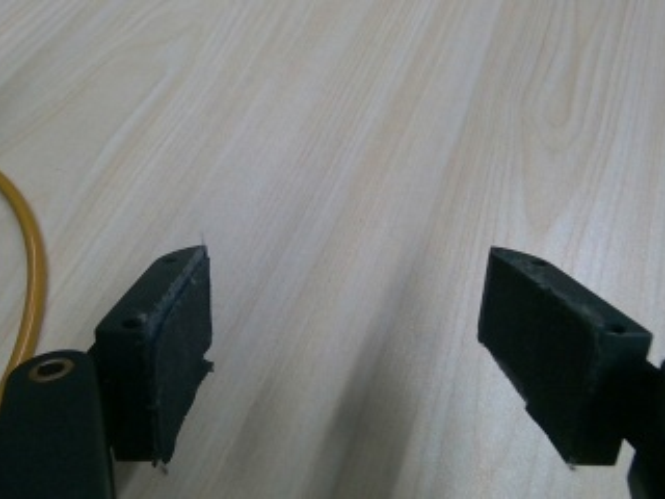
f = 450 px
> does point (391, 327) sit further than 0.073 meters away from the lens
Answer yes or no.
yes
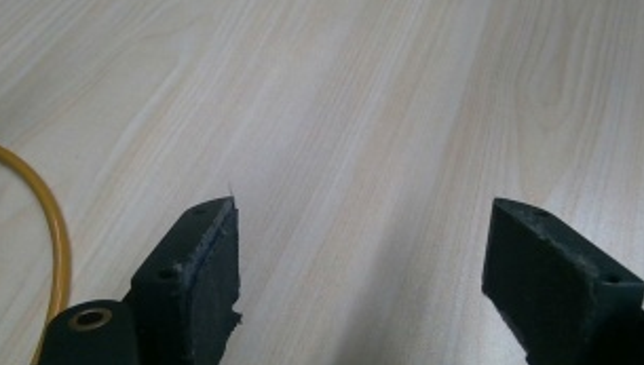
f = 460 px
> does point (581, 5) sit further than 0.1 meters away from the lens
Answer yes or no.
yes
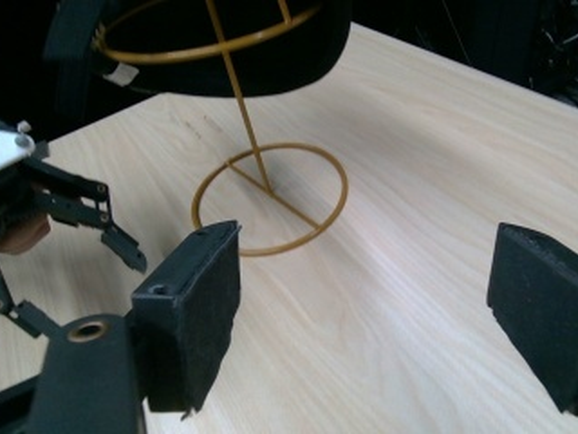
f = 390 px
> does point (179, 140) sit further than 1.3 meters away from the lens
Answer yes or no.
no
